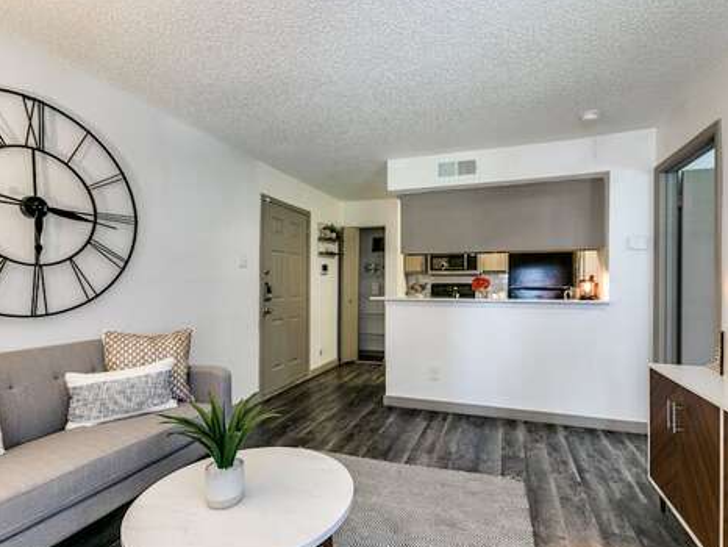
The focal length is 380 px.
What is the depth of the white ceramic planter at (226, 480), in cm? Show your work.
Edge pixels: (212, 461), (212, 508)
True size ≈ 15.9 cm
Size in pixels = 508 - 461 = 47 px
Distance from the camera = focal length * true size / size in pixels = 380 * 15.9 / 47 = 128.6 cm
